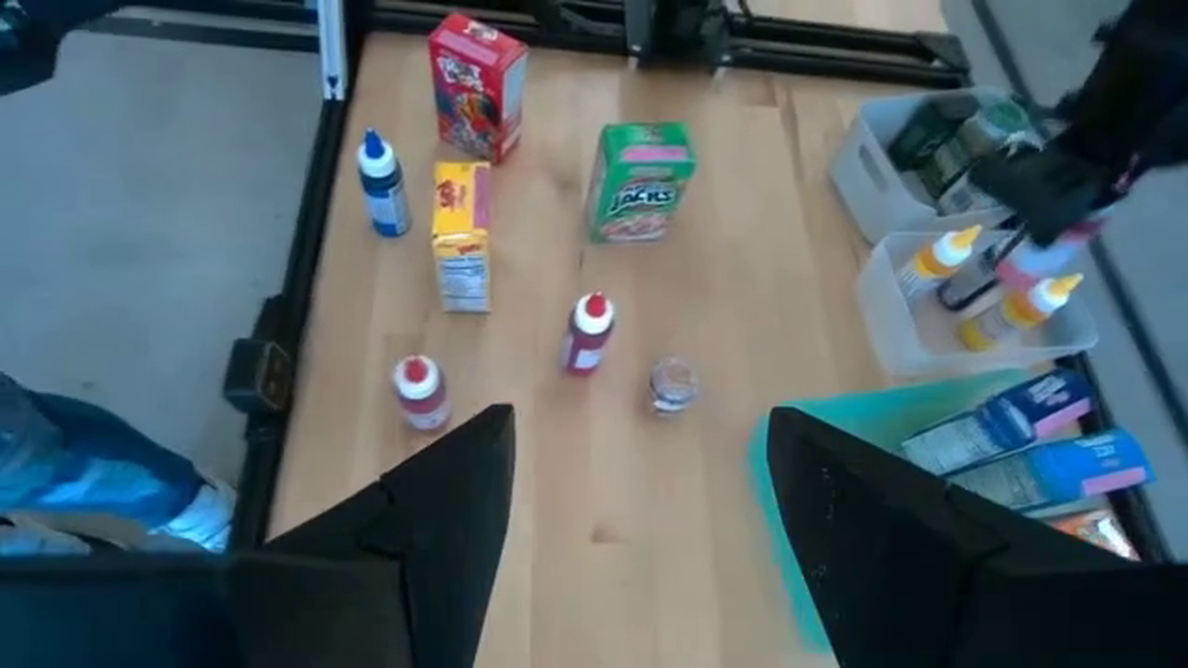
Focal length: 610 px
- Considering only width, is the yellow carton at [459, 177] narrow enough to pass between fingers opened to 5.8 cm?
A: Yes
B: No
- A: Yes
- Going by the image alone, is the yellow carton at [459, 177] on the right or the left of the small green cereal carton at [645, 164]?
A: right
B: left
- B: left
